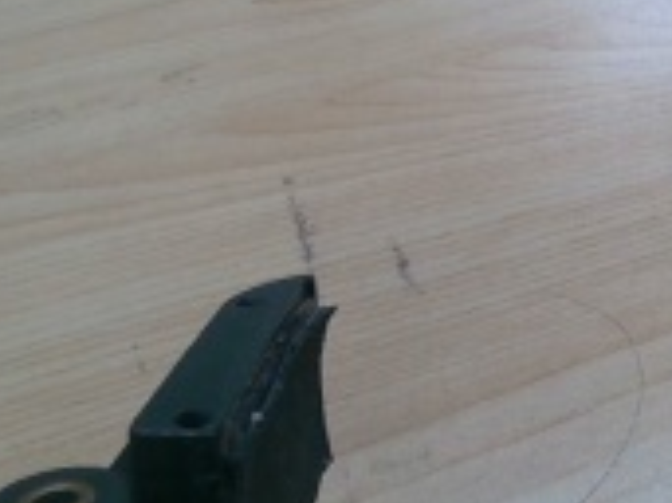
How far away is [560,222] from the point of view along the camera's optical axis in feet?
0.679

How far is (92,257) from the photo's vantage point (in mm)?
221

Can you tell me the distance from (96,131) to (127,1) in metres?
0.061

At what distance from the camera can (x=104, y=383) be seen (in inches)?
7.74

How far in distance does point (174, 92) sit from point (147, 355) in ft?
0.296

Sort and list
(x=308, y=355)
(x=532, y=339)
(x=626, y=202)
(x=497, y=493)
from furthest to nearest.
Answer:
(x=626, y=202) → (x=532, y=339) → (x=497, y=493) → (x=308, y=355)

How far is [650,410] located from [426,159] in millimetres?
90

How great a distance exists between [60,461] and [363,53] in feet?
0.466

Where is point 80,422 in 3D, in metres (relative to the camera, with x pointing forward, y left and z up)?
(0.191, 0.054, -0.037)

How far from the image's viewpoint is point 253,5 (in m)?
0.280

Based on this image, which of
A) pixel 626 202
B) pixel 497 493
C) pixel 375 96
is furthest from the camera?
pixel 375 96

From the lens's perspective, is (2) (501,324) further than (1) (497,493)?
Yes

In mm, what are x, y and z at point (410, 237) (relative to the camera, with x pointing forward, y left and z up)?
(210, -19, 3)

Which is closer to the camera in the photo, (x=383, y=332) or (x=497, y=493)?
(x=497, y=493)

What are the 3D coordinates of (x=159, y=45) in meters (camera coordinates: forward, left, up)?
(0.273, 0.052, 0.062)

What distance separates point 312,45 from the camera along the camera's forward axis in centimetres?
26.3

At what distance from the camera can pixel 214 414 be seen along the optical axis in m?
0.074

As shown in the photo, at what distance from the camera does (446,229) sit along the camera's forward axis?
0.210 m

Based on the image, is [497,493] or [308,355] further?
[497,493]

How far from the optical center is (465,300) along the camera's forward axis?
196 millimetres

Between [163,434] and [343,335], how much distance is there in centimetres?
12.4

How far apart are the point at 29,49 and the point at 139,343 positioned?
0.123m

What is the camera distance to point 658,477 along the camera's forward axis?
16.1 centimetres
